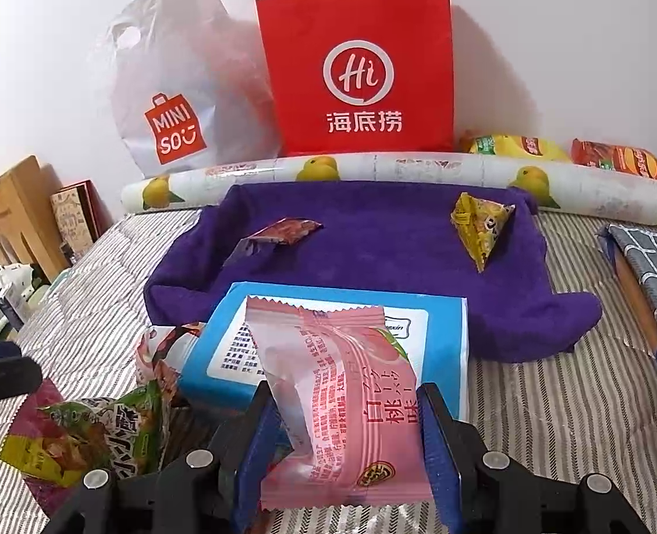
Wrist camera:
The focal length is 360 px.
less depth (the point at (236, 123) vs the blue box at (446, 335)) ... The blue box at (446, 335)
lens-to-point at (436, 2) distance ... 30.6 cm
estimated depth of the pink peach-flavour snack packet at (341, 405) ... 9.1 cm
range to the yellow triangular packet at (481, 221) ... 29.5 cm
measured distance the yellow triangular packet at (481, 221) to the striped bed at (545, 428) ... 18.4 cm
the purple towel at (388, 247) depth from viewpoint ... 34.8 cm
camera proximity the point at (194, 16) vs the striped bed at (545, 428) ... The striped bed at (545, 428)
